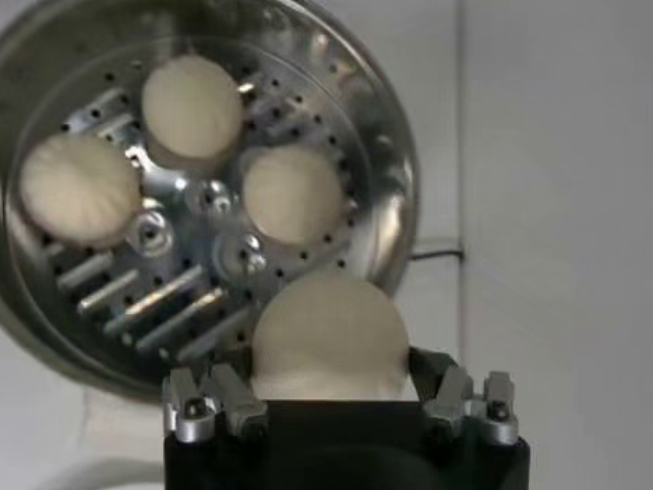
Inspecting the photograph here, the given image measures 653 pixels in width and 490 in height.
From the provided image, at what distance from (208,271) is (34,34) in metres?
0.194

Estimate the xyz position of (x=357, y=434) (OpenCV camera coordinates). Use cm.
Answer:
(1.0, 6.2, 14.9)

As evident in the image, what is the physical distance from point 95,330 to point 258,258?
5.02 inches

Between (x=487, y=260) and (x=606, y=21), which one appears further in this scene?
(x=487, y=260)

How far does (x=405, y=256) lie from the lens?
0.314 metres

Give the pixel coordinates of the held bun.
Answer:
(327, 337)

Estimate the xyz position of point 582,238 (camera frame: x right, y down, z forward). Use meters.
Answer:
(0.215, -0.006, 0.391)

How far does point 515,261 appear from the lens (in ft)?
1.527

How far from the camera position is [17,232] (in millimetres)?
310

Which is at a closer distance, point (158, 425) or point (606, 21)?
point (158, 425)

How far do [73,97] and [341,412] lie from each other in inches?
12.83

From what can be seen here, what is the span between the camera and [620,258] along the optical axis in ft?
1.163

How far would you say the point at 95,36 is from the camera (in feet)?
1.106

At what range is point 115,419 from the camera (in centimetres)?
26.0

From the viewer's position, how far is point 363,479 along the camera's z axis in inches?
4.95

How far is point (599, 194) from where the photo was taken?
384 millimetres

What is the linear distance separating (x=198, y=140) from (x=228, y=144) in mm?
24
